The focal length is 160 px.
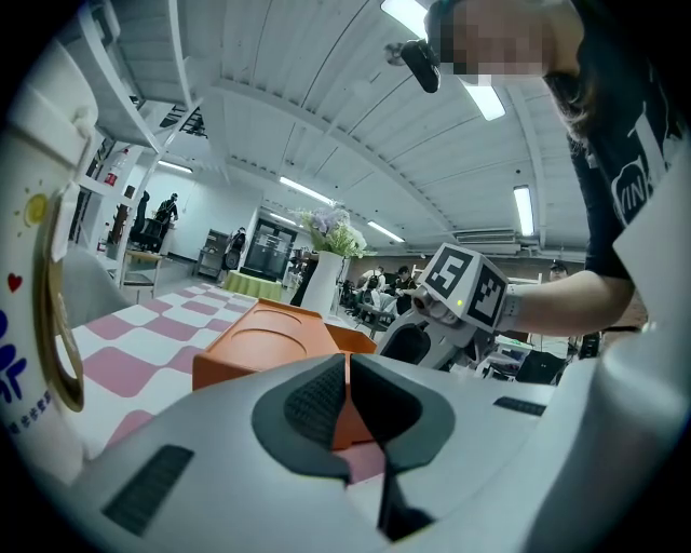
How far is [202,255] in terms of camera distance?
11.084 ft

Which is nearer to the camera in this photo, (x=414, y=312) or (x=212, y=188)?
(x=414, y=312)

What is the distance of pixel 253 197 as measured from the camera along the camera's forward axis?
3.798m

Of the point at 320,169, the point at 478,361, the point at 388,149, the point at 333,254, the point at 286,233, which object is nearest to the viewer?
the point at 478,361

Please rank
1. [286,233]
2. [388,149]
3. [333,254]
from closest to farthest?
1. [333,254]
2. [388,149]
3. [286,233]

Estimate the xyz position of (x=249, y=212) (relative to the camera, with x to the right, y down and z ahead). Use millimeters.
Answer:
(-2537, -1685, 3818)

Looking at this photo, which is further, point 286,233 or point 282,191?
point 286,233

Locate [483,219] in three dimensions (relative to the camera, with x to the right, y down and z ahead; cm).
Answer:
(281.0, -114.2, 265.7)

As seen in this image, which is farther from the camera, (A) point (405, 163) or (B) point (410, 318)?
(A) point (405, 163)

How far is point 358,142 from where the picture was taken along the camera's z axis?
1962 mm

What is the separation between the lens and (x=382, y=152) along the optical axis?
6.733ft

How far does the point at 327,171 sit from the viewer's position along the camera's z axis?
284.2 centimetres

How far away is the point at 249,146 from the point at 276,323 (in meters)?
3.785

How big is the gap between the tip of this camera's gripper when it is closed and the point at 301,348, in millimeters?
99

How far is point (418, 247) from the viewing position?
14.663ft

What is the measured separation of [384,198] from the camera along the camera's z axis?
3.219 metres

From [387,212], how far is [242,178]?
3.830 m

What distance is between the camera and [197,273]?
325.5 centimetres

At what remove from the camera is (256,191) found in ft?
12.517

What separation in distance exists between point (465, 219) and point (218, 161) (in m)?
5.449

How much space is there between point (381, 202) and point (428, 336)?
3719mm

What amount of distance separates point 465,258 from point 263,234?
5.253m

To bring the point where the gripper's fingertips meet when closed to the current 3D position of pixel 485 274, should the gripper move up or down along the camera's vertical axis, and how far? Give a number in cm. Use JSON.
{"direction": "up", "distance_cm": 5.4}

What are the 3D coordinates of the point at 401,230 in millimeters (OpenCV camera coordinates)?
(1572, -1275, 4395)

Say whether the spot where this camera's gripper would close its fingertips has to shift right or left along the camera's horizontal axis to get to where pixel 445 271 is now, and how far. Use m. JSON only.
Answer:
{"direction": "right", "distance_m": 0.103}

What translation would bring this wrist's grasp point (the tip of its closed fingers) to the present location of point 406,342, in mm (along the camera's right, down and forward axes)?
(80, 44, 108)

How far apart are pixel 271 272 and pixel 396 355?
16.734 feet
